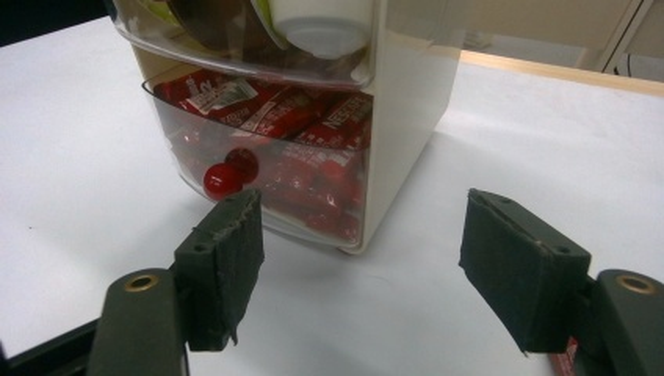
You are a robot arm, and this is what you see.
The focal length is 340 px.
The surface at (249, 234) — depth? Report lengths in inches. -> 3.4 in
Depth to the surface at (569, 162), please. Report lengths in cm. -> 24.6 cm
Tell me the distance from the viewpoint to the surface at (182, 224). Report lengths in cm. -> 20.6 cm
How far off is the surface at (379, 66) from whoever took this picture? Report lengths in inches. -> 4.1 in
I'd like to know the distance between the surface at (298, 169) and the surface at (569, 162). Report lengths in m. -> 0.211 m
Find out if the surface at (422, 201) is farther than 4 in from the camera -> Yes
